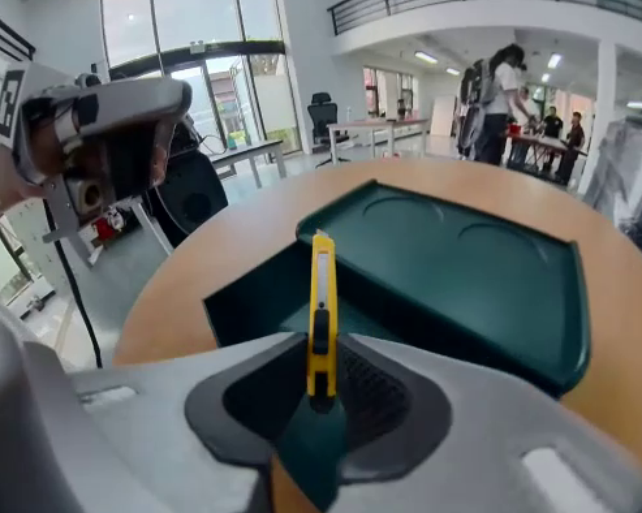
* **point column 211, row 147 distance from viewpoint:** 315.3 centimetres.
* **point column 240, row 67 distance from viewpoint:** 259.6 centimetres.
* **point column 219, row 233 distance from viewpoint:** 37.2 centimetres.
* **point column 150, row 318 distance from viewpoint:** 21.8 centimetres.
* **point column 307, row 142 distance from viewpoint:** 395.3 centimetres.
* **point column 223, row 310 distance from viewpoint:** 16.7 centimetres.
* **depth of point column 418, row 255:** 14.5 centimetres.
